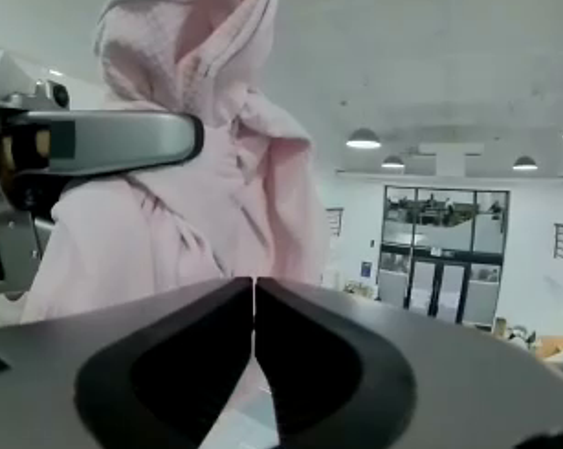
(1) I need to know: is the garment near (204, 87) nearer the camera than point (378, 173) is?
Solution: yep
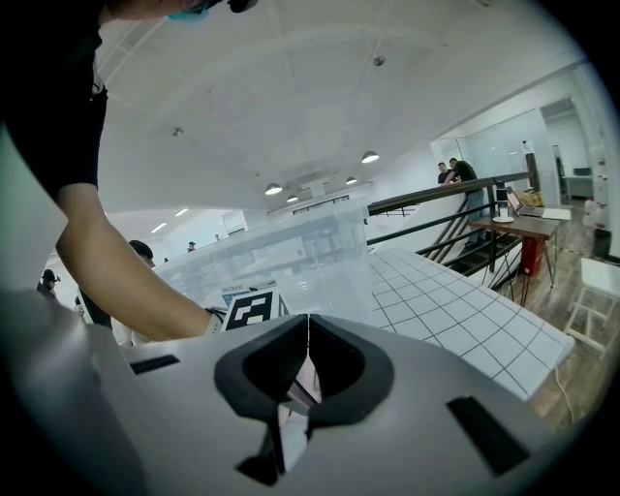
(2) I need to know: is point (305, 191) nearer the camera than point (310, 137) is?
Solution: nope
